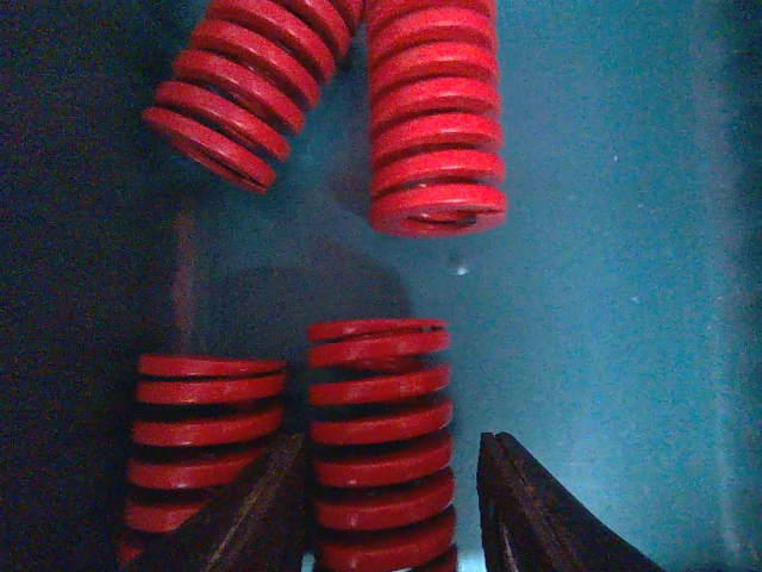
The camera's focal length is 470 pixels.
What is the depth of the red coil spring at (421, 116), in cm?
9.6
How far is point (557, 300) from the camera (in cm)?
11.4
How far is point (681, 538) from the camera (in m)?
0.108
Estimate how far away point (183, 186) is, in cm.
11.2
